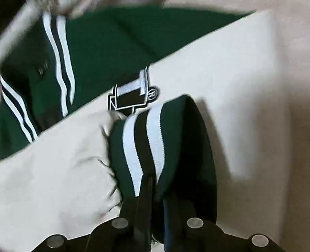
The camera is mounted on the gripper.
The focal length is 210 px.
- point (272, 12) camera depth: 4.5 in
- point (167, 81) range from camera: 6.2 in
- viewer distance to the green jacket near (107, 39): 6.7 in
